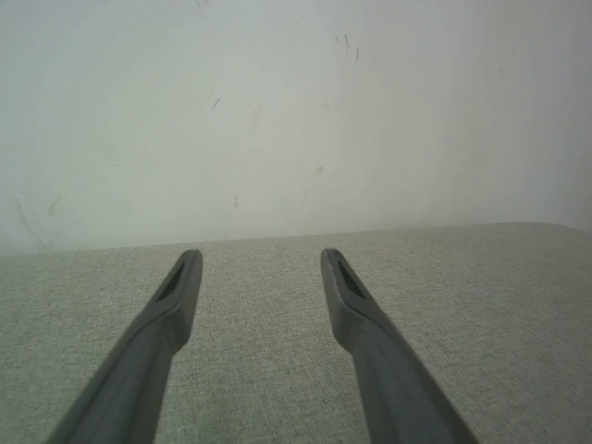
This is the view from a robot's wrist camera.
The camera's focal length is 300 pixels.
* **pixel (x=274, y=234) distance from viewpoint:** 48.0 centimetres
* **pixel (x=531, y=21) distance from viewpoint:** 46.5 centimetres
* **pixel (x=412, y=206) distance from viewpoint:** 55.9 centimetres
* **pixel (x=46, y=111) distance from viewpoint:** 30.3 centimetres
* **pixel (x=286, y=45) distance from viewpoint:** 36.1 centimetres
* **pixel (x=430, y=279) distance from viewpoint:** 26.2 centimetres
